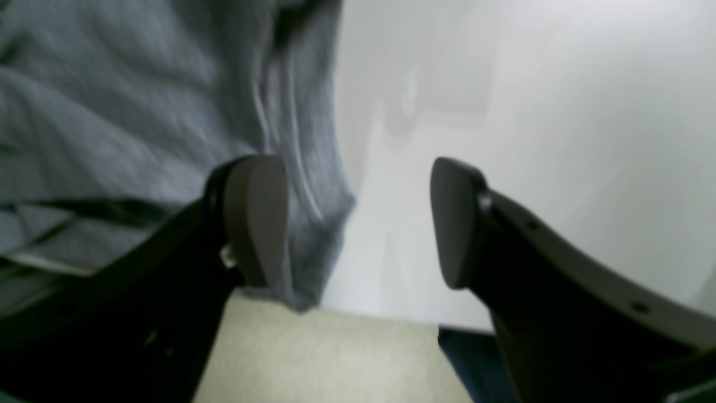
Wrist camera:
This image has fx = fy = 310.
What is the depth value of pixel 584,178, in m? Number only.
0.179
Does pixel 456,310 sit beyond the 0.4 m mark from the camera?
no
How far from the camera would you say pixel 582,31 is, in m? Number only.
0.160
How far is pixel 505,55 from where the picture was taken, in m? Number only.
0.163
